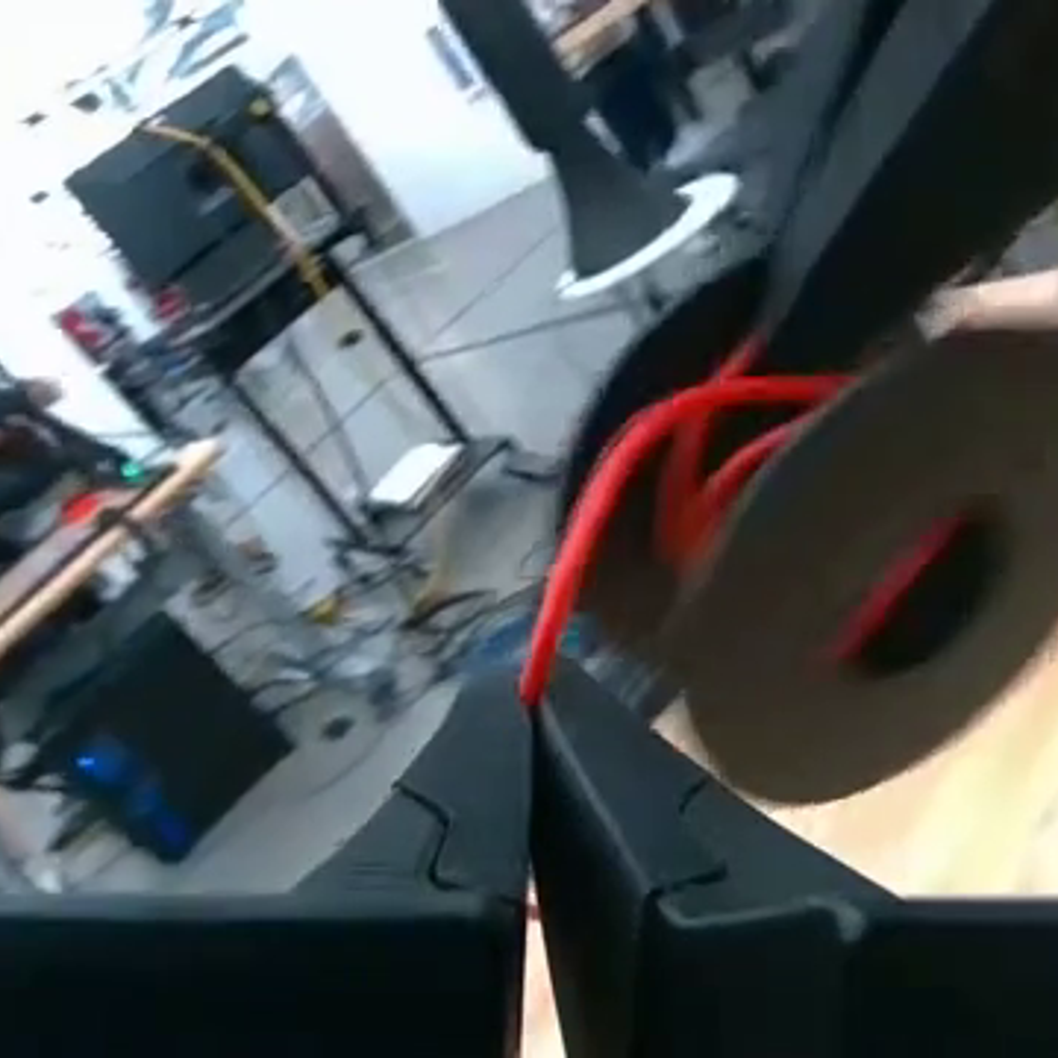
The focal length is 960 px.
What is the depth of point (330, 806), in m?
2.251
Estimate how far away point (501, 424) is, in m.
3.394
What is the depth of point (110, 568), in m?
2.599
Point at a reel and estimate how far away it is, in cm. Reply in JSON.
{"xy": [859, 606], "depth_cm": 10.4}
